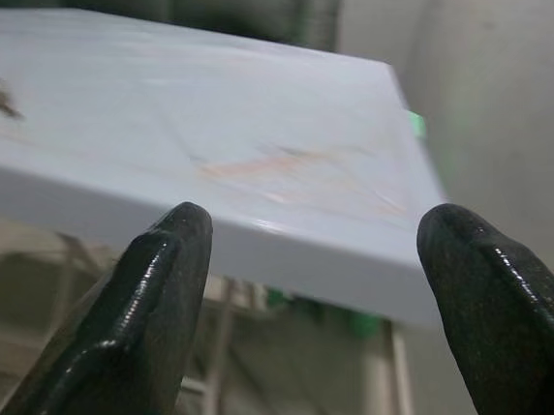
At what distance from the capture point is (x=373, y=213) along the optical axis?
0.228 metres

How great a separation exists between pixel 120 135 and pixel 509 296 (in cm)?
26.8

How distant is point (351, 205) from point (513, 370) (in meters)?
0.171

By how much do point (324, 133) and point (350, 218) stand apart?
152 millimetres

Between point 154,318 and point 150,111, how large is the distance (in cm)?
30.5

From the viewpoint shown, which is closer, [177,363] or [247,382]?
[177,363]

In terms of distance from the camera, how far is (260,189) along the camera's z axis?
0.767ft

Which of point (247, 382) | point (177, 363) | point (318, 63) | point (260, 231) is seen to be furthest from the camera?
point (247, 382)

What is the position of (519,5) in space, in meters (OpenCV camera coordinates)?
(0.493, -0.412, 0.772)

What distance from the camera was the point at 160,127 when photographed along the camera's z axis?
304mm

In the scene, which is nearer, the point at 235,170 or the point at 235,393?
the point at 235,170

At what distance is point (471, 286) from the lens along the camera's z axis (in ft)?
0.247

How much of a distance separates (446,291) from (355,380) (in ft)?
3.179

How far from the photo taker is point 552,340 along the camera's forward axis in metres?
0.057

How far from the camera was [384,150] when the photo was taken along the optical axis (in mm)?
335

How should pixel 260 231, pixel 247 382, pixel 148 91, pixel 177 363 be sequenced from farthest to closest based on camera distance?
pixel 247 382, pixel 148 91, pixel 260 231, pixel 177 363

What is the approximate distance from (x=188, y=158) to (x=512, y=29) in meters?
0.816

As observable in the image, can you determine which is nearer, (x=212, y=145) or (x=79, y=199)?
(x=79, y=199)

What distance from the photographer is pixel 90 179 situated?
213mm

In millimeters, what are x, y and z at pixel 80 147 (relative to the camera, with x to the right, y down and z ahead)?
(-126, -39, 250)

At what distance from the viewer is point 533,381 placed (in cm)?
6.0

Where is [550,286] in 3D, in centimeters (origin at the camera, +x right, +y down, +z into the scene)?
(4.5, 1.3, 6.4)

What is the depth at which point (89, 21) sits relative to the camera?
0.787 meters
